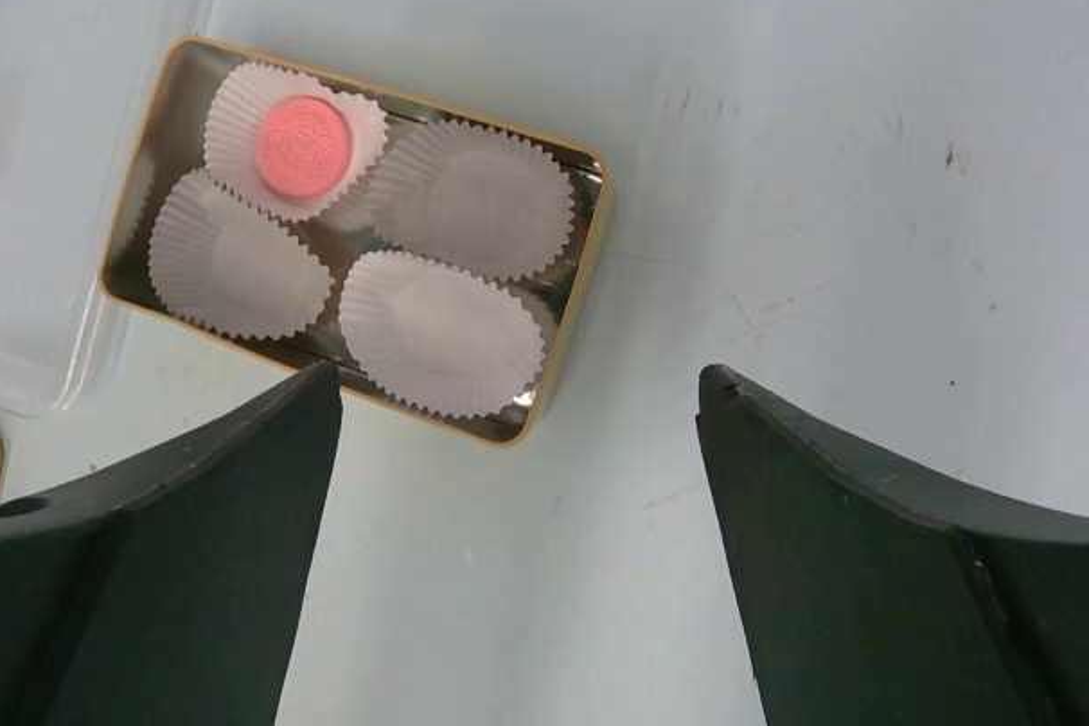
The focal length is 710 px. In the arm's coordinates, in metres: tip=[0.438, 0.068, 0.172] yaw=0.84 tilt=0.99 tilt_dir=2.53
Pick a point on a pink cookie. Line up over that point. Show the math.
Pink cookie: pixel (304, 137)
Going straight down, the gripper lands at: (585, 370)
Error right in the image ≈ -0.117 m
Error up in the image ≈ 0.101 m
Image right, in the arm's axes = (cos(yaw), sin(yaw)) = (cos(0.84), sin(0.84)) = (0.667, 0.745)
Image up, in the arm's axes = (-sin(yaw), cos(yaw)) = (-0.745, 0.667)
Move = error right · image right + error up · image up = -0.117 · (0.667, 0.745) + 0.101 · (-0.745, 0.667) = (-0.153, -0.020) m
Target = tip + move = (0.438, 0.068) + (-0.153, -0.020) = (0.285, 0.048) m
Distance to move = √((-0.153)² + (-0.020)²) = 0.154 m
Lined up before moving (within 0.02 m)? 0.154 ≥ 0.02, so no
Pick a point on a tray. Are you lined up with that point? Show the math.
Tray: pixel (196, 65)
Going straight down, the gripper lands at: (585, 370)
Error right in the image ≈ -0.158 m
Error up in the image ≈ 0.128 m
Image right, in the arm's axes = (cos(yaw), sin(yaw)) = (cos(0.84), sin(0.84)) = (0.667, 0.745)
Image up, in the arm's axes = (-sin(yaw), cos(yaw)) = (-0.745, 0.667)
Move = error right · image right + error up · image up = -0.158 · (0.667, 0.745) + 0.128 · (-0.745, 0.667) = (-0.201, -0.032) m
Target = tip + move = (0.438, 0.068) + (-0.201, -0.032) = (0.237, 0.036) m
Distance to move = √((-0.201)² + (-0.032)²) = 0.204 m
Lined up (within 0.02 m)? 0.204 ≥ 0.02, so no
